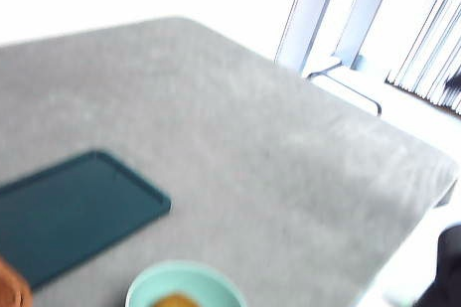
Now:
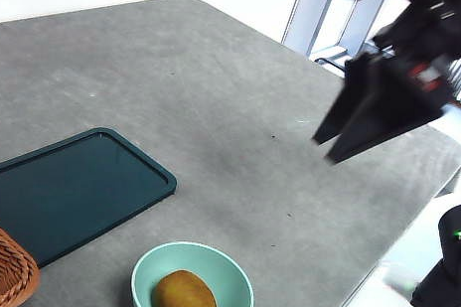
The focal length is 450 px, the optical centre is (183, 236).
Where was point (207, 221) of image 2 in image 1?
[201, 240]
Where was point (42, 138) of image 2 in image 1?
[36, 160]
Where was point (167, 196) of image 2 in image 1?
[162, 216]
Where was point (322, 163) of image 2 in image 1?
[316, 180]
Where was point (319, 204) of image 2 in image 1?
[314, 220]
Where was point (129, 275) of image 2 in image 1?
[123, 298]
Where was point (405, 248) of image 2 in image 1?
[401, 264]
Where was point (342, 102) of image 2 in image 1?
moved
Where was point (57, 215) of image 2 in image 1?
[51, 237]
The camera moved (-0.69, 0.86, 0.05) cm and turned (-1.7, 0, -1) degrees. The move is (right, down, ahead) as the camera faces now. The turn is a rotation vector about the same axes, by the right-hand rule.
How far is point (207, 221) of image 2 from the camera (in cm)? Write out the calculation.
Match in image 1: (201, 240)
Lens distortion: small
Corrected for the turn = (201, 240) rotated by (1.7, 0, 1) degrees = (201, 227)
Parallax in x = 201 - 207 = -6 px, too small to triangulate
Estimated depth ≈ 58.9 cm
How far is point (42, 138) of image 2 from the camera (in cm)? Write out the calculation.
Match in image 1: (36, 160)
Lens distortion: small
Corrected for the turn = (36, 160) rotated by (1.7, 0, 1) degrees = (37, 144)
Parallax in y = 144 - 138 = 6 px, too small to triangulate
Estimated depth ≈ 63.3 cm
